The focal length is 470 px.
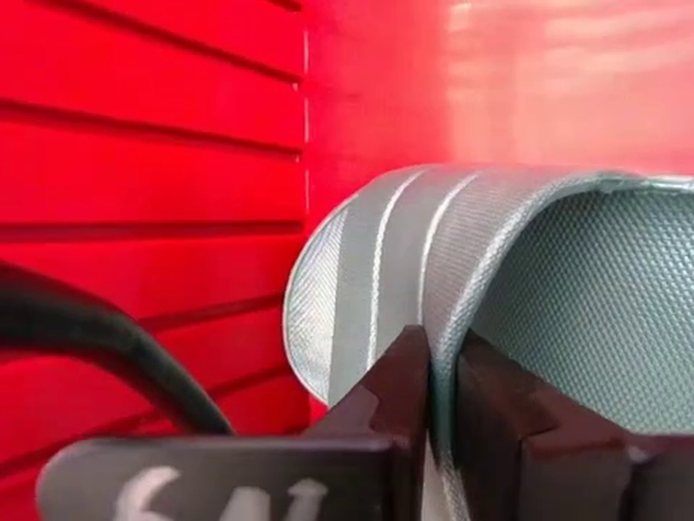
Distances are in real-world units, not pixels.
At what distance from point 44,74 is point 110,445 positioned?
0.447ft

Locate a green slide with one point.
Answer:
(408, 275)

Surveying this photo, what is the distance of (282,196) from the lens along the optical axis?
0.21 meters

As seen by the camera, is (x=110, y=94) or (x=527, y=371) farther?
(x=110, y=94)

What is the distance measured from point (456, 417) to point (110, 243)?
12.0cm

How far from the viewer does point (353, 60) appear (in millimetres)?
210

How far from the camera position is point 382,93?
20.4 cm

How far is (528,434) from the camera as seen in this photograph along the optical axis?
0.06 meters

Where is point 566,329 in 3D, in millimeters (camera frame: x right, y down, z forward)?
(68, 21, 138)

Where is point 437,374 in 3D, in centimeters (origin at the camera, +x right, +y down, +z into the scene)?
(1.8, 2.2, 9.0)

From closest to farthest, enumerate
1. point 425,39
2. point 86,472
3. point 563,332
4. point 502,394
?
point 86,472 < point 502,394 < point 563,332 < point 425,39

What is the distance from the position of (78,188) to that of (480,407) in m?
0.13

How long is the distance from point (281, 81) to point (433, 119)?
6.8cm

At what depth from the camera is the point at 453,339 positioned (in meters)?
0.09

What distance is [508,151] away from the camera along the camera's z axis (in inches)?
6.75

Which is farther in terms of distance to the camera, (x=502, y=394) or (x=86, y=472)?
(x=502, y=394)

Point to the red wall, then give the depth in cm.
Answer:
[119,174], 15.5 cm

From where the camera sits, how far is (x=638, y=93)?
14.0 centimetres

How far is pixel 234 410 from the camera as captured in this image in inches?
7.67
